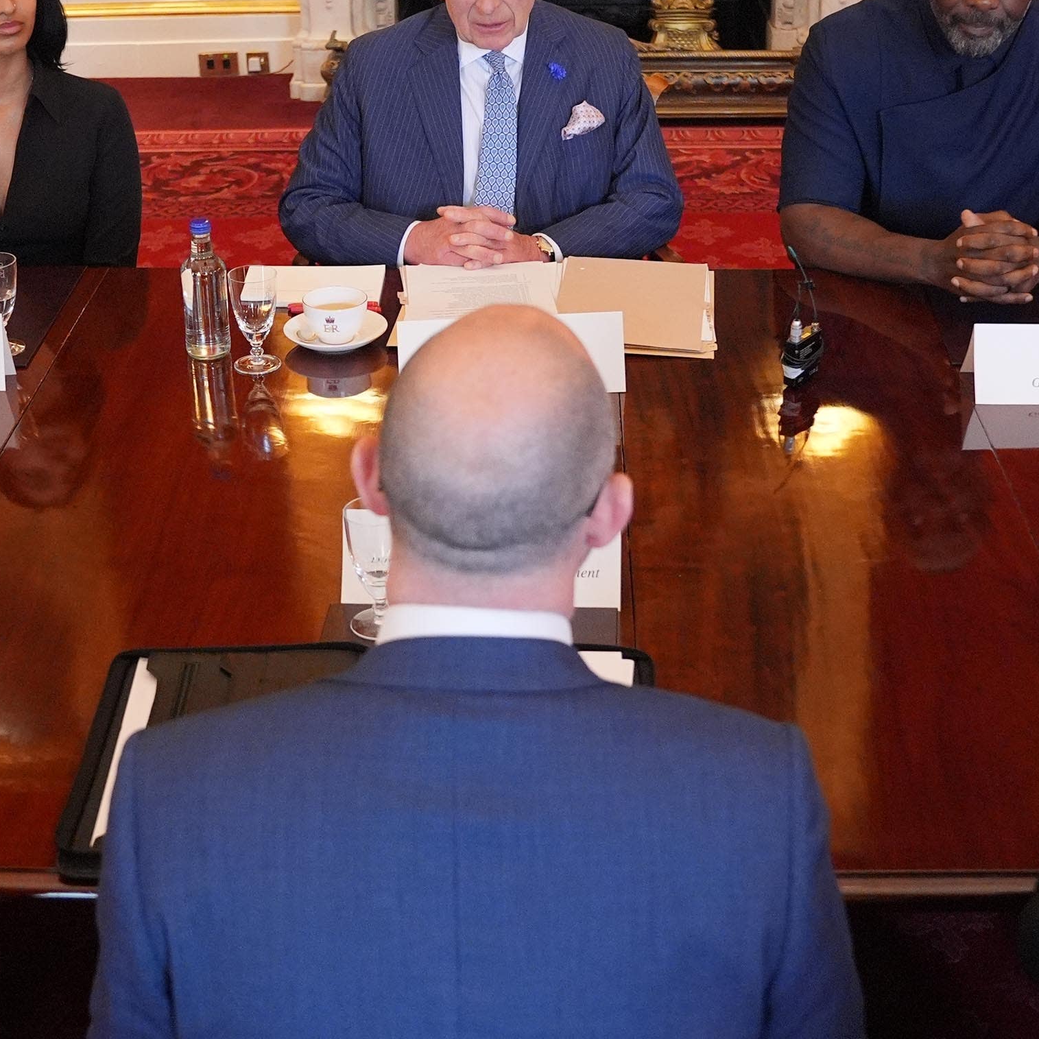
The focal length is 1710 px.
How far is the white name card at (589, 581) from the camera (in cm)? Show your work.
Opposite edges: (340, 572), (622, 572)
Physical size ≈ 28.4 cm
Size in the image = 622 − 340 = 282 px
Depth = focal length × physical size / size in the image = 1710 × 28.4 / 282 = 172.2 cm
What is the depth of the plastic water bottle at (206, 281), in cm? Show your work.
Opposite edges: (202, 217), (209, 362)
Physical size ≈ 19.6 cm
Size in the image = √((209 − 202)² + (362 − 217)²) = 145 px
Depth = focal length × physical size / size in the image = 1710 × 19.6 / 145 = 231.1 cm
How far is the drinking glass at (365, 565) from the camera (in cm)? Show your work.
Opposite edges: (367, 509), (367, 643)
Physical size ≈ 13.5 cm
Size in the image = 643 − 509 = 134 px
Depth = focal length × physical size / size in the image = 1710 × 13.5 / 134 = 172.3 cm
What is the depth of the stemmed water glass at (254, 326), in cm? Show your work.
Opposite edges: (255, 265), (255, 377)
Physical size ≈ 15.0 cm
Size in the image = 377 − 265 = 112 px
Depth = focal length × physical size / size in the image = 1710 × 15.0 / 112 = 229.0 cm
